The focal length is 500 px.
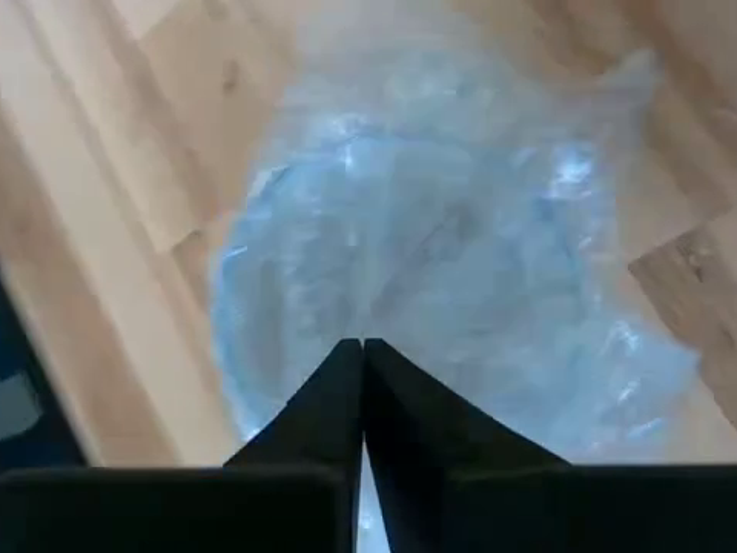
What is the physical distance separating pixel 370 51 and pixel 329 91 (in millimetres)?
25

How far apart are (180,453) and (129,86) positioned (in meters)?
0.190

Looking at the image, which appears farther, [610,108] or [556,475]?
[610,108]

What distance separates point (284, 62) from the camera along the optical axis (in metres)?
0.229

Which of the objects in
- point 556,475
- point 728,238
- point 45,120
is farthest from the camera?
point 45,120

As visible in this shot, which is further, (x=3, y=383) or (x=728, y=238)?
(x=3, y=383)

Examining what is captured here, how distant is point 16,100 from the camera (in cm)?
26.0

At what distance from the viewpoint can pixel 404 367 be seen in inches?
3.50

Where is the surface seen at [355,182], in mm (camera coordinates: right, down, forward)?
(-6, -42, 222)

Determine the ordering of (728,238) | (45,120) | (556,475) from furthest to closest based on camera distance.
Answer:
(45,120) > (728,238) > (556,475)

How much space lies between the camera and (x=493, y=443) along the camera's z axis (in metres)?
0.064

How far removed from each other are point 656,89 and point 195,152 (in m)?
0.199

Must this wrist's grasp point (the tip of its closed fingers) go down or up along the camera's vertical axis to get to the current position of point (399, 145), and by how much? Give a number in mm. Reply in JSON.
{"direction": "up", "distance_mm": 76}

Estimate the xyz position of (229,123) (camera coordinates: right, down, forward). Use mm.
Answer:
(-67, -74, 235)

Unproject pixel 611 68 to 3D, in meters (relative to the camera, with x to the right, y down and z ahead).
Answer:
(0.094, -0.081, 0.204)

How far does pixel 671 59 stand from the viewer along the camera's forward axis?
0.200 metres

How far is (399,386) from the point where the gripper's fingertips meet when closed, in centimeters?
2.9

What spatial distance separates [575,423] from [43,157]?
0.294m

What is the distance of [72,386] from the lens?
0.841 feet

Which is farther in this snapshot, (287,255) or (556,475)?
(287,255)

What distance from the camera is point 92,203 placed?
0.251 m

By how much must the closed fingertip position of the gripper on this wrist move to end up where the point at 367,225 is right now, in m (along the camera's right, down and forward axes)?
(0.000, -0.042, 0.112)

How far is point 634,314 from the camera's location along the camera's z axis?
0.205 m

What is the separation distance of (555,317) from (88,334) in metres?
0.230

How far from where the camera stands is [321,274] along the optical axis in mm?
227

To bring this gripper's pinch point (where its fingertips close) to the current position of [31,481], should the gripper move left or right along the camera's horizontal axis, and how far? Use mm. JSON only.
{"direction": "left", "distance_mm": 22}

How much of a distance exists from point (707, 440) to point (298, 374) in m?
0.163
